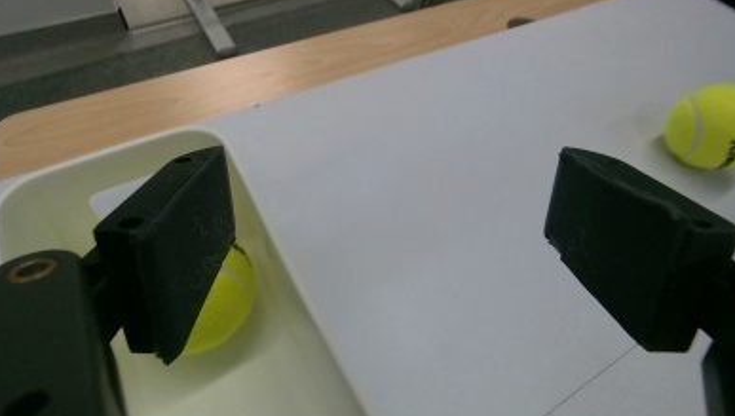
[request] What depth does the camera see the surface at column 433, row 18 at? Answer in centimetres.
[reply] Approximately 49.7 centimetres.
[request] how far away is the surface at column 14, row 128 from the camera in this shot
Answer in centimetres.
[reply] Approximately 34.1 centimetres.
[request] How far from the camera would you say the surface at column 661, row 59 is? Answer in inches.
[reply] Approximately 17.5 inches.
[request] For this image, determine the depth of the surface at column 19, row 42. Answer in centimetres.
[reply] Approximately 140.5 centimetres.
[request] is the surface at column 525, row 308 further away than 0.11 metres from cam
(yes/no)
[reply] Yes.
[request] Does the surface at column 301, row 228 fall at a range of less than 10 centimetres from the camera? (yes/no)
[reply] No.
